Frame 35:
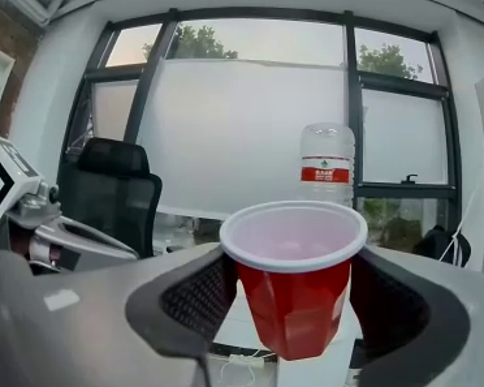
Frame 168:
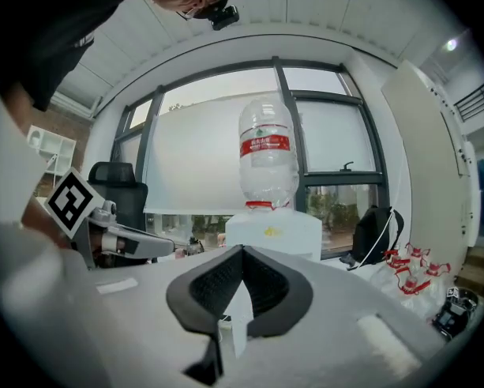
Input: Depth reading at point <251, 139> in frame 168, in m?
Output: 0.40 m
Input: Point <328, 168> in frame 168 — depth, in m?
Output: 0.84 m
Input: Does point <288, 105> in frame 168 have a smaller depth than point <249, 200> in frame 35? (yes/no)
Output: yes
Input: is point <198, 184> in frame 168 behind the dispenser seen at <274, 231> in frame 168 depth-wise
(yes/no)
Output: yes
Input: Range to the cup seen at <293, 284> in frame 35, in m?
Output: 0.08 m
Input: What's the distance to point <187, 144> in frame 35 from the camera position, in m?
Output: 1.44 m
